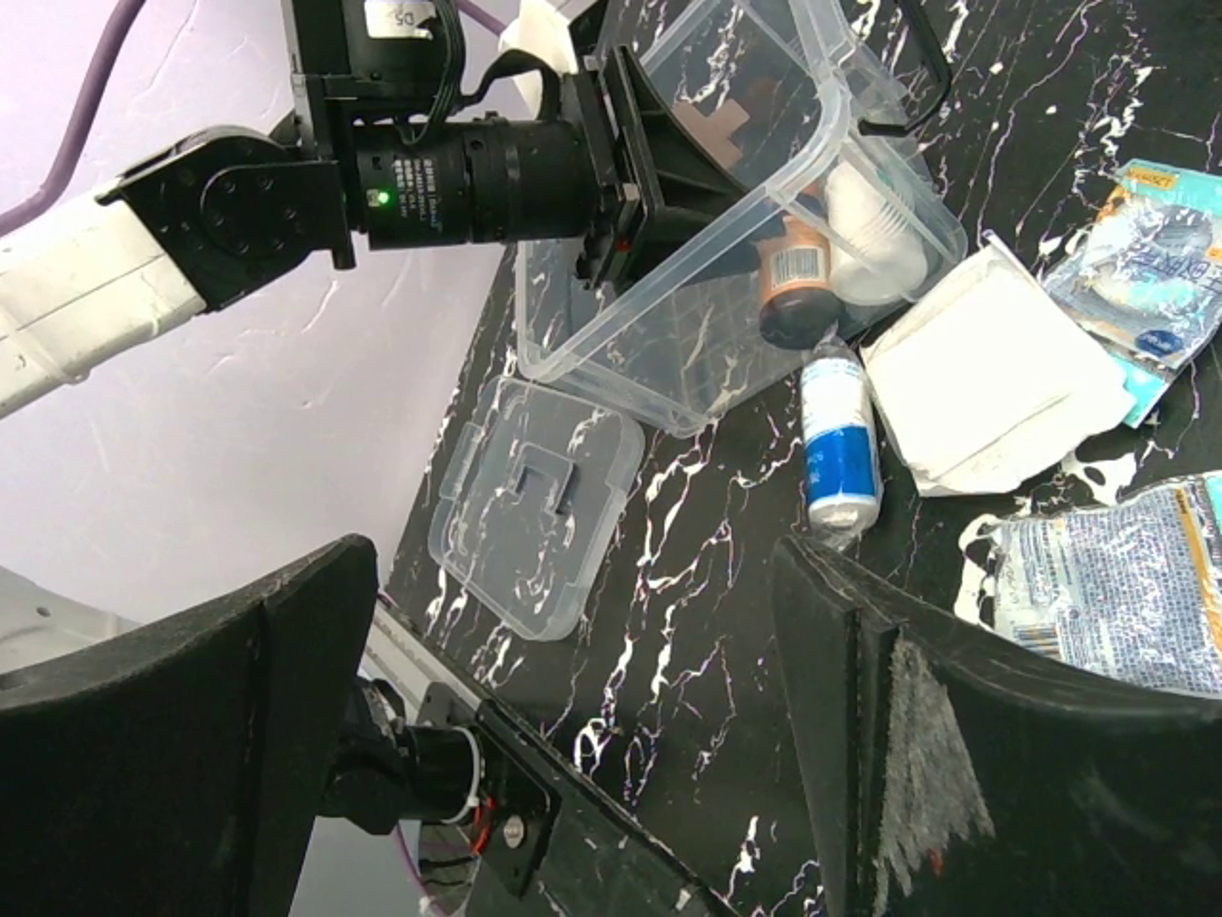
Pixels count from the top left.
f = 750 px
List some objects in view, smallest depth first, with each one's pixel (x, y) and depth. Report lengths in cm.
blue plastic packet: [1129, 591], 26.3 cm
blue plastic packet: [1146, 279], 28.6 cm
white folded cloth: [986, 384], 32.2 cm
white plastic bottle: [860, 216], 32.9 cm
white plastic bottle: [844, 486], 34.5 cm
clear plastic lid: [535, 488], 60.1 cm

